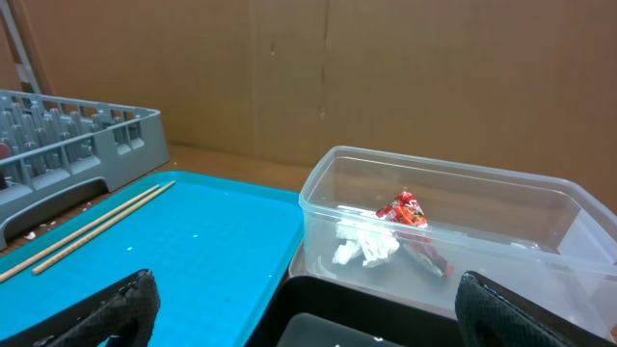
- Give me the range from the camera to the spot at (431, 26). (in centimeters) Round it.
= 49
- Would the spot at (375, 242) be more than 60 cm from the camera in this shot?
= Nope
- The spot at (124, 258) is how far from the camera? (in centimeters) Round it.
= 37
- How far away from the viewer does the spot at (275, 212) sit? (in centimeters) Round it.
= 48
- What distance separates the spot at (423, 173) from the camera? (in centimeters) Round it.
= 44
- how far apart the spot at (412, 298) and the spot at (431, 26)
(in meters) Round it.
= 0.41
